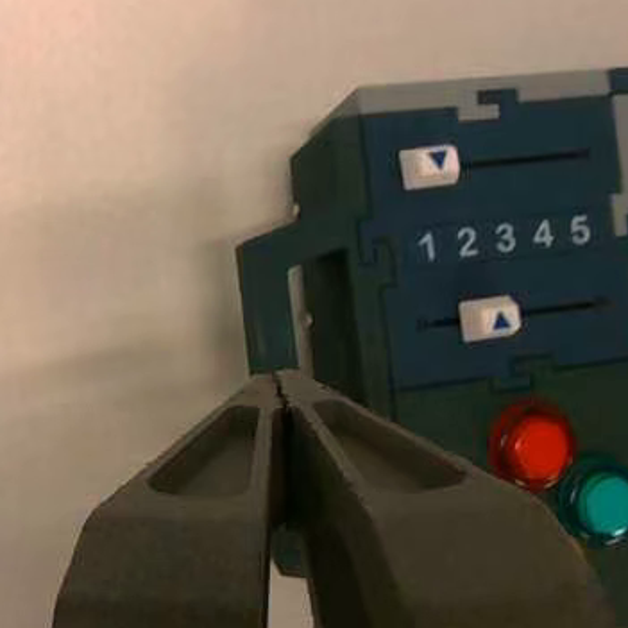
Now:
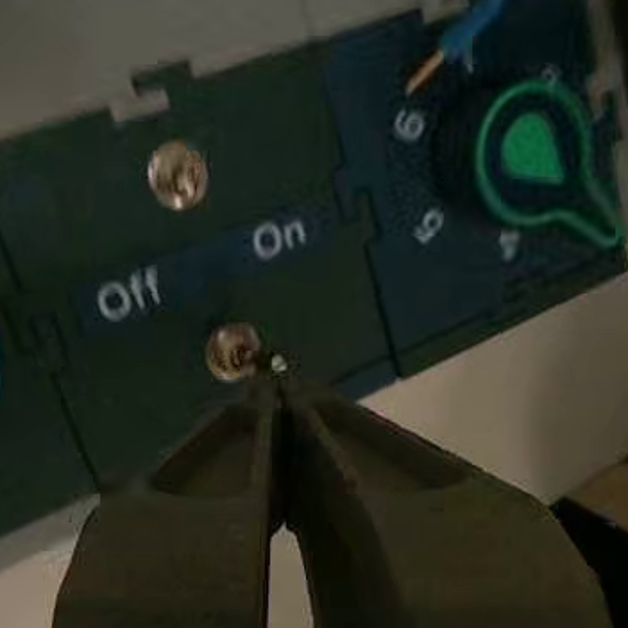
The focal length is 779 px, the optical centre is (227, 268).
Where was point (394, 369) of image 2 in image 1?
out of view
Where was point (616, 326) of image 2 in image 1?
out of view
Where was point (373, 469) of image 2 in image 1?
on the gripper
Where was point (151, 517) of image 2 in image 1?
on the gripper
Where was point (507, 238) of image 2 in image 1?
out of view
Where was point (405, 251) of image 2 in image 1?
out of view
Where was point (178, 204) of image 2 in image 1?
out of view
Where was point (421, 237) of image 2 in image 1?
out of view
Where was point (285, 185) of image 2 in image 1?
out of view
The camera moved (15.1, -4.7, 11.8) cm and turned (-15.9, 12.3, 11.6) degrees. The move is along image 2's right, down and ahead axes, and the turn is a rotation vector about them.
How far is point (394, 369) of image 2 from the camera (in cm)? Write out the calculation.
Same point in image 1: out of view, so can't triangulate
Estimated depth ~ 24.7 cm
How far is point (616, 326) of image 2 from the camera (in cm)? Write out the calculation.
Same point in image 1: out of view, so can't triangulate
Estimated depth ~ 38.7 cm
